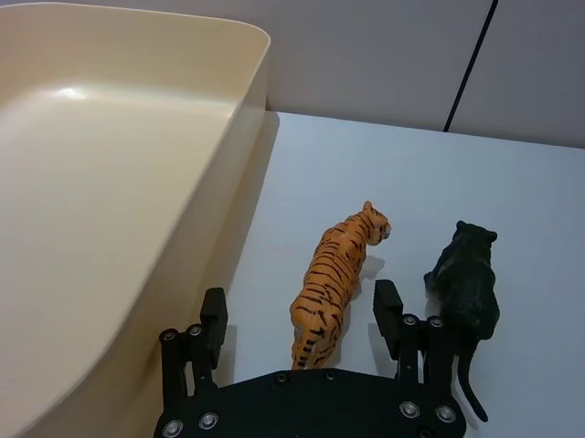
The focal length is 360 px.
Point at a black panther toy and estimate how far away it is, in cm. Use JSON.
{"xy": [465, 280], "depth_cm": 16.5}
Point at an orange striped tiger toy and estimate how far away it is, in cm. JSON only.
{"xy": [335, 278], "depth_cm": 17.0}
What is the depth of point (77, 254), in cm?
24.0
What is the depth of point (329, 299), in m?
0.162
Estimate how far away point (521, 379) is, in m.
0.189
